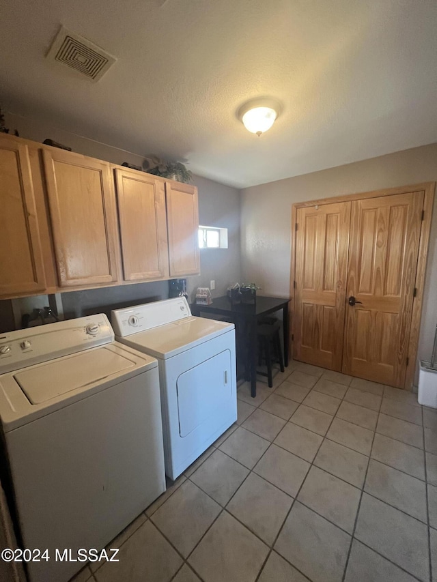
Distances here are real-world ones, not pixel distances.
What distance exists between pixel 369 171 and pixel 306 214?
0.73m

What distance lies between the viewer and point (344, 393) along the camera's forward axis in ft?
8.23

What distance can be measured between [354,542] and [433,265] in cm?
228

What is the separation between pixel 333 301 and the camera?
9.28ft

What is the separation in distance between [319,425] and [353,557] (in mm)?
934

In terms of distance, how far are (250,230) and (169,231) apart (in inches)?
64.5

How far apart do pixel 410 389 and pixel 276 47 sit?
3.13 m

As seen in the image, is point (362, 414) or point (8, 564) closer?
point (8, 564)

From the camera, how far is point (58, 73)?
122 centimetres

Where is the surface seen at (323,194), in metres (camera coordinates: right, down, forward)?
(1.24, -1.13, 2.77)

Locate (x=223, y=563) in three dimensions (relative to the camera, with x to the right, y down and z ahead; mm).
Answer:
(25, 1350, 1165)

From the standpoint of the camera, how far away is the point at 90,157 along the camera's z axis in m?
1.59

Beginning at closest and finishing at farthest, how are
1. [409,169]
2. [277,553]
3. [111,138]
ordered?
[277,553], [111,138], [409,169]

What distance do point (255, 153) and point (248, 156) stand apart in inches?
3.5

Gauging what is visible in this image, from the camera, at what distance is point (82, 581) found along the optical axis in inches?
44.1

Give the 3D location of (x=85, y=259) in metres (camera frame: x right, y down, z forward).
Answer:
(-0.92, -0.22, 1.62)

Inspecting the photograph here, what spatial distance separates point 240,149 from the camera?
7.11 ft

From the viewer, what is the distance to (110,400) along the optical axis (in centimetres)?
120

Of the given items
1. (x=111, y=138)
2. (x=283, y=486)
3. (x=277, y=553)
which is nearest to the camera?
(x=277, y=553)

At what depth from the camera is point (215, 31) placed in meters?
1.03

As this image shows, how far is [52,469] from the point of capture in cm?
103

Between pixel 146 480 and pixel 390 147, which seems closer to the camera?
pixel 146 480

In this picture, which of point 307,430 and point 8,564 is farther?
point 307,430
